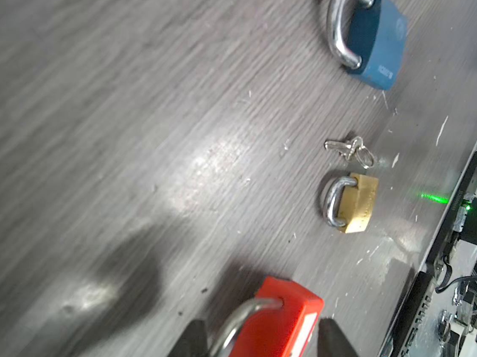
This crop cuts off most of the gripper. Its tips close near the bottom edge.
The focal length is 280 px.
Operator: whats the distance to the padlock near x=273, y=346 from the gripper fingers
Use inches. Roughly is fine.
Robot: 1 inch
